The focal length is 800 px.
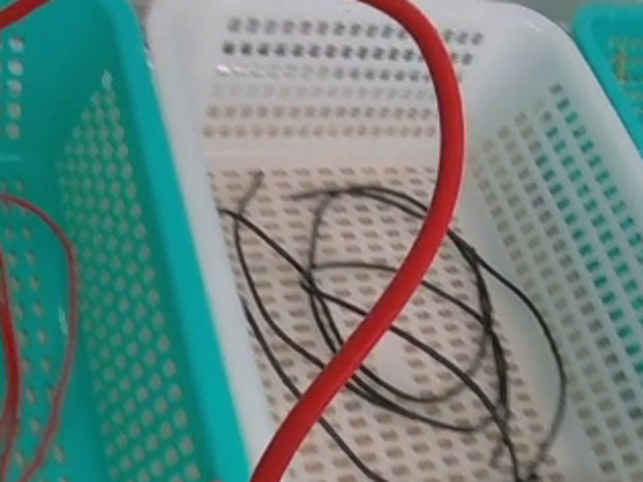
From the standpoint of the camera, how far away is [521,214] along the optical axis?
1.654 ft

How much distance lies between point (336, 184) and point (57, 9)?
20.2cm

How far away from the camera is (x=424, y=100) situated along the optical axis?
51.4cm

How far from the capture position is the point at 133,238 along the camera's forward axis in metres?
0.341

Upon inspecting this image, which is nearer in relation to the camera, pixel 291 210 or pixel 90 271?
pixel 90 271

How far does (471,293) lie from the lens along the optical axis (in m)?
0.496

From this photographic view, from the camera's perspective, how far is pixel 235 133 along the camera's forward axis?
47.3cm

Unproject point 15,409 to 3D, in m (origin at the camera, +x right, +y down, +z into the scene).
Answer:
(-0.141, 0.078, 0.350)

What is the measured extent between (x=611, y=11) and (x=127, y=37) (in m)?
0.323

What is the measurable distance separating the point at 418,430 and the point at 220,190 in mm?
176

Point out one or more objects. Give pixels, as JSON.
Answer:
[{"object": "red cable", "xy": [454, 167]}]

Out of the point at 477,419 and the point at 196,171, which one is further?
the point at 477,419

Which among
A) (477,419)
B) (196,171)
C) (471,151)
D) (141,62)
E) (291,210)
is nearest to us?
(196,171)

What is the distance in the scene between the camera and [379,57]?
477 mm

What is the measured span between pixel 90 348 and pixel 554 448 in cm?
26.7

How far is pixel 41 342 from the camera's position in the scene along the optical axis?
14.89 inches

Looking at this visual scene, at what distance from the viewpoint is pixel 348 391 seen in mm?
427

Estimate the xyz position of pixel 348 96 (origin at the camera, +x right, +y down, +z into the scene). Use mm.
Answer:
(15, -87, 489)
